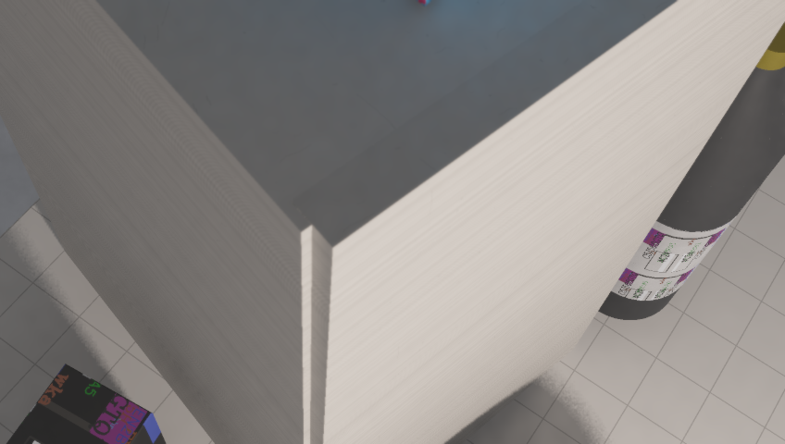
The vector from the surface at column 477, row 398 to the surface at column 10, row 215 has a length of 1.33m.
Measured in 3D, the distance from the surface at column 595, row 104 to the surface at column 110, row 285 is 0.45m.
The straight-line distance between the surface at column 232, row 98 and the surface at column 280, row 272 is 0.06m.
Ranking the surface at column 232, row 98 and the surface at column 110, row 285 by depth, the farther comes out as the surface at column 110, row 285.
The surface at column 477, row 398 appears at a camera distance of 0.65m.
